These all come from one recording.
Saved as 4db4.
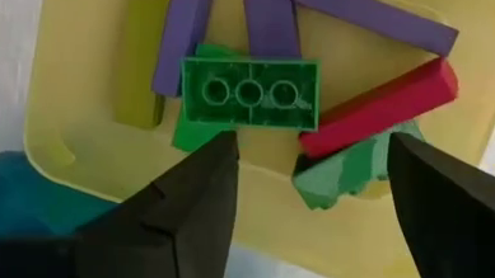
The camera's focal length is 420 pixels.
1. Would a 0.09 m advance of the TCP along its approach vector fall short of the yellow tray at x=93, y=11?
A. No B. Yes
B. Yes
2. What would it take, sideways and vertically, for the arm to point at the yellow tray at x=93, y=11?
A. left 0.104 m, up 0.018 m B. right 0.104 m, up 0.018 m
A. left 0.104 m, up 0.018 m
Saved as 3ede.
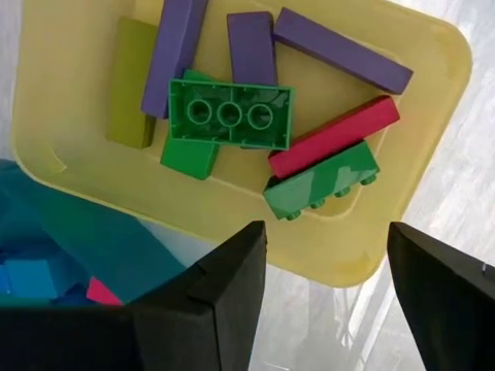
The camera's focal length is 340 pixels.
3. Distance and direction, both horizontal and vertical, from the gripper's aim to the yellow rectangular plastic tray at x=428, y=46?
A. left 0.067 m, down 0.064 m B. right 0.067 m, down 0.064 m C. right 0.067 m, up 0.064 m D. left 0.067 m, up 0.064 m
C. right 0.067 m, up 0.064 m
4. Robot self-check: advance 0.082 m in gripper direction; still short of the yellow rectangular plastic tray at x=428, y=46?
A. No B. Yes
B. Yes
